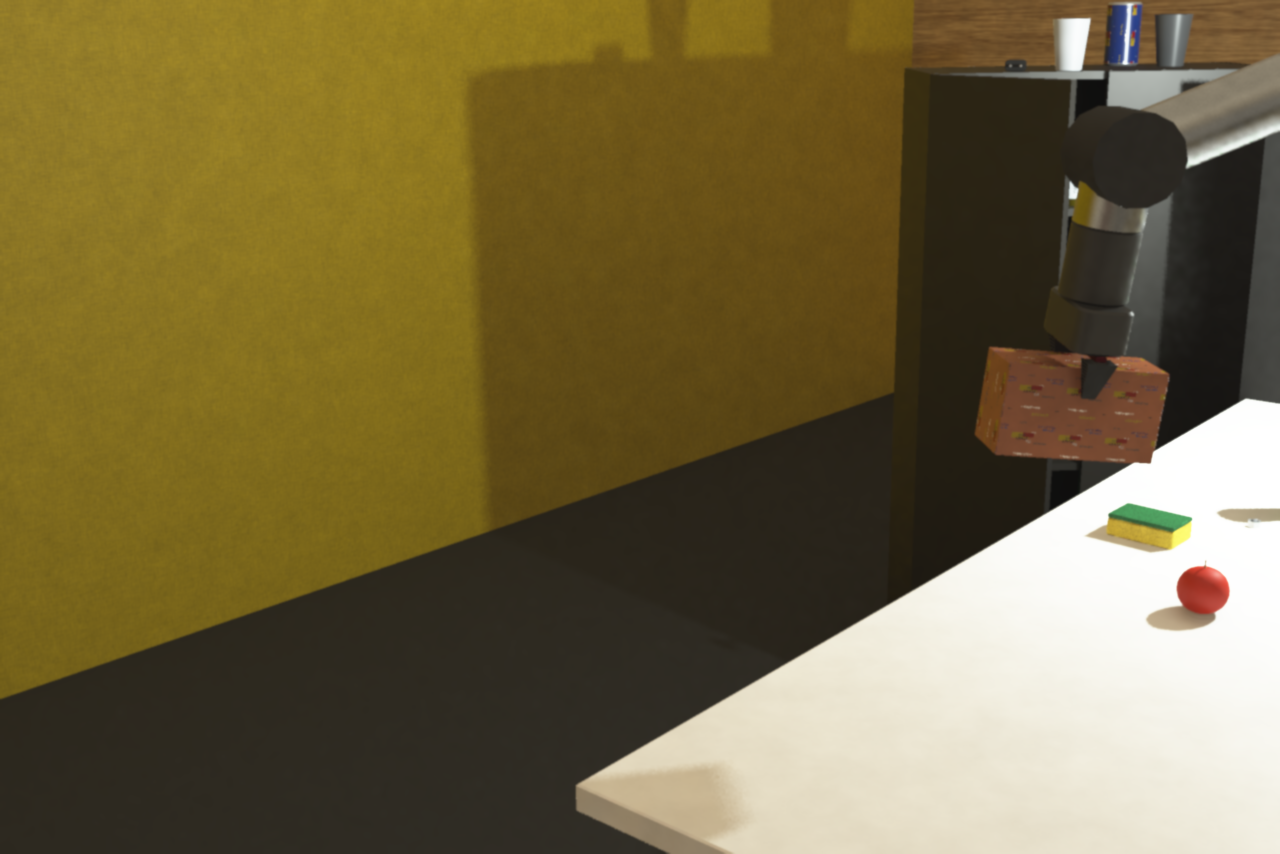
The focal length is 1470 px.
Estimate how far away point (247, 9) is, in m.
3.337
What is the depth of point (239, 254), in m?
3.437
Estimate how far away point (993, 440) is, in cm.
154.1
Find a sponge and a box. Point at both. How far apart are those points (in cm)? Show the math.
Sponge: at (1149, 525), depth ≈ 195.7 cm
Box: at (1056, 412), depth ≈ 152.7 cm
Offset across the image ≈ 28.7 cm
Depth offset = 195.7 − 152.7 = 43.0 cm
Total distance = √(offset across the image² + depth offset²) = √(28.7² + 43.0²) = 51.7 cm
